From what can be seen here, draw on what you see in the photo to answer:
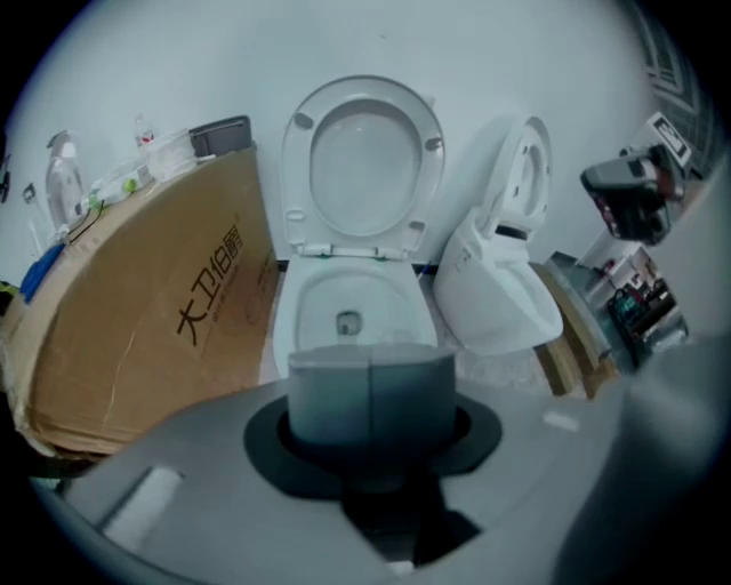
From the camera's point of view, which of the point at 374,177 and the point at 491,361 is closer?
the point at 374,177

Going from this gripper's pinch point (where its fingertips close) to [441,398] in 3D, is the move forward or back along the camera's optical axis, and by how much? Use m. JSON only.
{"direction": "back", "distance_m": 0.039}

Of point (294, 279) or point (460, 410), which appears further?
point (294, 279)

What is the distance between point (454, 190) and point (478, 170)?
0.149 m

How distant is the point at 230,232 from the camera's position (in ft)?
1.338

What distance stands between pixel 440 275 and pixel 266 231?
89.9 centimetres

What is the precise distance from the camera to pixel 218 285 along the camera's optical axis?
0.368 m

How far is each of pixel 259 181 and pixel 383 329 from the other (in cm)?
71.7

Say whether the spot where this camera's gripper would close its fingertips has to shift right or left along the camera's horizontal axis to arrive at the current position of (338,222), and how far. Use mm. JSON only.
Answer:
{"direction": "left", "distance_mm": 77}

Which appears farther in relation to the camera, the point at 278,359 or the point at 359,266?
the point at 359,266

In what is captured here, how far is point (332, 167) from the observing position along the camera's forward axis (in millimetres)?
324

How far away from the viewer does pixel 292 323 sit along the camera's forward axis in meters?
0.342

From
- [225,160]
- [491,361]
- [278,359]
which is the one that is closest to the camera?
[278,359]

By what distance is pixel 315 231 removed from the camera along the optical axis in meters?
0.415

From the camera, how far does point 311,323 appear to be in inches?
18.13

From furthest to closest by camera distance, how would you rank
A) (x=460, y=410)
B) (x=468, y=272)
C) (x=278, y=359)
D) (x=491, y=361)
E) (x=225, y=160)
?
1. (x=491, y=361)
2. (x=468, y=272)
3. (x=225, y=160)
4. (x=278, y=359)
5. (x=460, y=410)

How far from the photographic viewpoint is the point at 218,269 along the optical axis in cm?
36.7

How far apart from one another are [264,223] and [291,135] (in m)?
0.491

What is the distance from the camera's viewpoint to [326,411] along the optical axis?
69 mm

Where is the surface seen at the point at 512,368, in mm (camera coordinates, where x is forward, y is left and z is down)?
(747, -821, 460)

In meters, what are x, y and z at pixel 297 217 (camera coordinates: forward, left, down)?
(0.376, 0.163, -0.164)

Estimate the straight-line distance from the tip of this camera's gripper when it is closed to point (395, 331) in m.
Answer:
0.377

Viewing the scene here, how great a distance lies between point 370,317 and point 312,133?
1.704 ft

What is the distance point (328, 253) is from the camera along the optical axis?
0.456 m

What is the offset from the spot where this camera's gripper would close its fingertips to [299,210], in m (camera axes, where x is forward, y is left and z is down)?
(0.255, 0.162, -0.229)

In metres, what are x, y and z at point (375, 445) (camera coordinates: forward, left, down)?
(0.067, -0.004, 0.078)

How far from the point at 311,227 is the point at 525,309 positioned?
0.740 m
